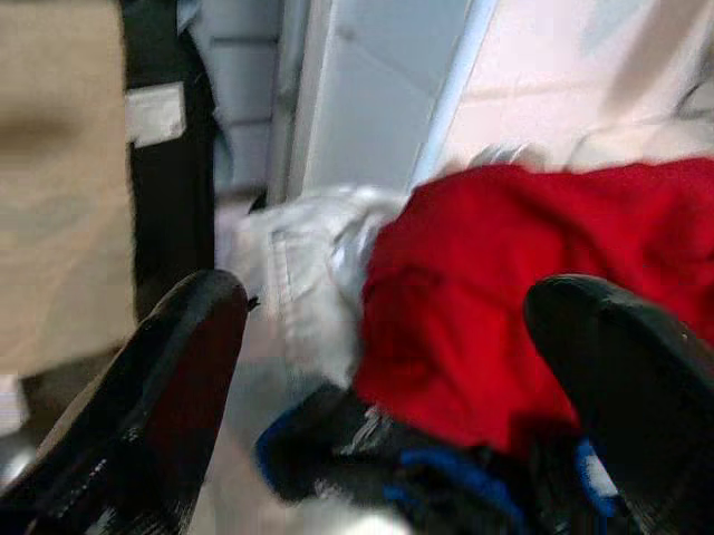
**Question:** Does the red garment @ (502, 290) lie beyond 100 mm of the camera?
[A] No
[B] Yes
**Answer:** [B]

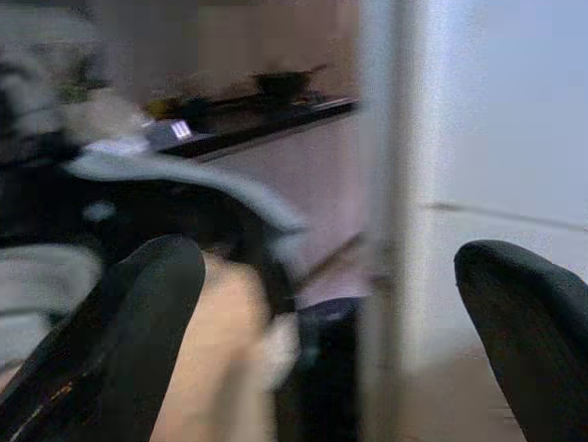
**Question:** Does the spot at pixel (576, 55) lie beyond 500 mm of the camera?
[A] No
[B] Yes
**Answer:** [A]

